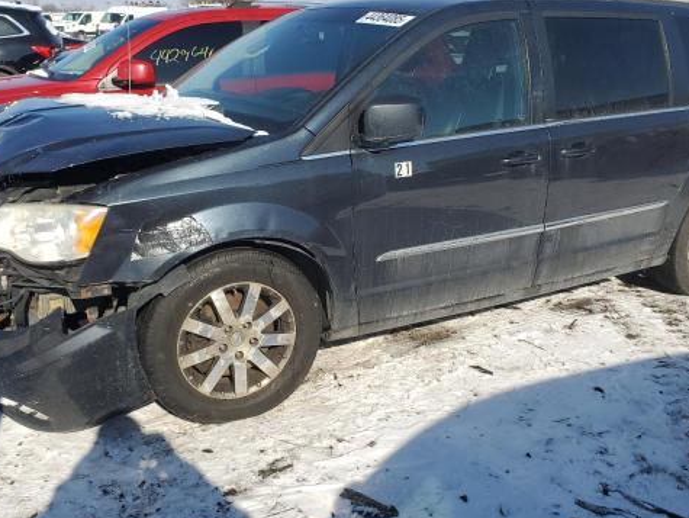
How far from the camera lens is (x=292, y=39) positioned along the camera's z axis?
395 centimetres

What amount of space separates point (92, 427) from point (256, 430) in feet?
2.21

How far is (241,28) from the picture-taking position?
21.1 feet

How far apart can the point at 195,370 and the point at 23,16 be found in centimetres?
986

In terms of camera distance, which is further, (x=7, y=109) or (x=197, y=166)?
(x=7, y=109)

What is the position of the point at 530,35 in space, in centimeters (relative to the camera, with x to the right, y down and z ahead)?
(96, -115, 364)

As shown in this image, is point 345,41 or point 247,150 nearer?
point 247,150

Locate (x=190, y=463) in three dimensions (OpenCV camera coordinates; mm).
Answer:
(-609, 811, 2871)

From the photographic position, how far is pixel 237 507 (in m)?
2.62

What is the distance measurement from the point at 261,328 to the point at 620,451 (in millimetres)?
1591

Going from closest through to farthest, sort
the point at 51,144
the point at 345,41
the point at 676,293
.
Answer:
the point at 51,144 → the point at 345,41 → the point at 676,293

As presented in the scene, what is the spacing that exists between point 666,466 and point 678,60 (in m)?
2.56

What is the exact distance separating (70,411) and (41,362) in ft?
0.77

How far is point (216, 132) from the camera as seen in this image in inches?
119

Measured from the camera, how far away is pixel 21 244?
2.80 m

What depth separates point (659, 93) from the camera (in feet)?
13.5

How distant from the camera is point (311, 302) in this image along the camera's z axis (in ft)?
10.4

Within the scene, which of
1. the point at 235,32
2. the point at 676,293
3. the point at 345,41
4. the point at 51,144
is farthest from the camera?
the point at 235,32

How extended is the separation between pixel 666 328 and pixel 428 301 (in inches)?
65.3

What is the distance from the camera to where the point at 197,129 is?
302 centimetres

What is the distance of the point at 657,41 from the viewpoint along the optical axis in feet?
13.6

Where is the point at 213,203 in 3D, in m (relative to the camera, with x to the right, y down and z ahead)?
(-0.52, -0.22, 2.86)

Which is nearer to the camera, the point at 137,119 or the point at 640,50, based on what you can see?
the point at 137,119
